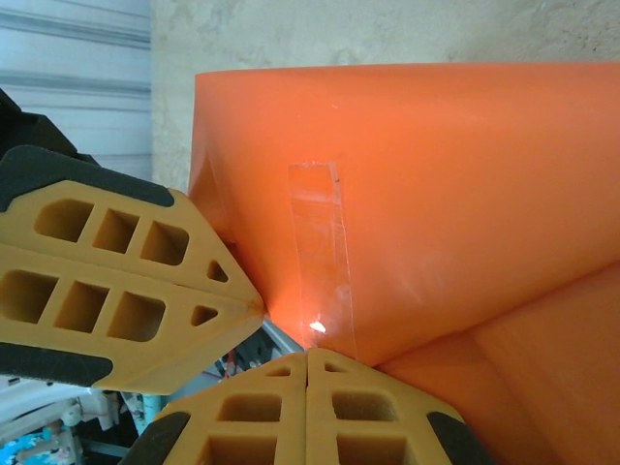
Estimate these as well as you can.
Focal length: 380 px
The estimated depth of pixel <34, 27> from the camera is 0.494 metres.
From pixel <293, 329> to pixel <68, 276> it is 0.054 metres.
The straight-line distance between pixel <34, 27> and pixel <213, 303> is 0.593 metres.
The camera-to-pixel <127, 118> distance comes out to 0.607 metres.
